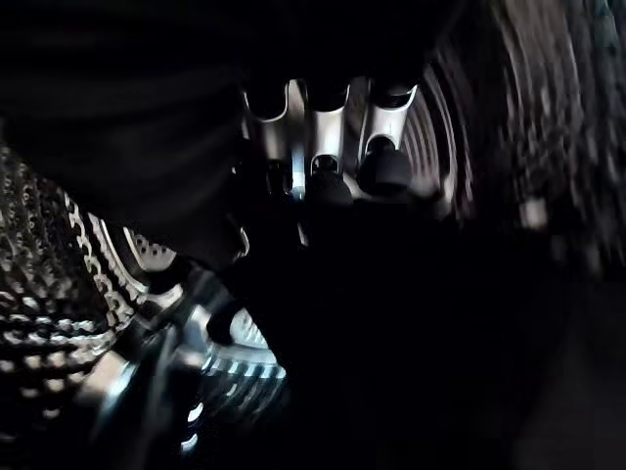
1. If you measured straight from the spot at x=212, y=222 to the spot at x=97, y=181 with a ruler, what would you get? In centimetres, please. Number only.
2.4
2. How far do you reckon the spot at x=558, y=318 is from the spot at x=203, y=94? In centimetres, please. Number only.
7.8
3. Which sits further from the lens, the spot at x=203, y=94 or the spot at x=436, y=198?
spot at x=436, y=198
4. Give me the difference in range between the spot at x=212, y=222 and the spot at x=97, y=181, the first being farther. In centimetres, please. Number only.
2.0
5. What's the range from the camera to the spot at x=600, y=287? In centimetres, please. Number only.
6.5
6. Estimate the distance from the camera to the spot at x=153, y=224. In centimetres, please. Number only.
6.0
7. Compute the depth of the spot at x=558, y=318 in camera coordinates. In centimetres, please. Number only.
6.3
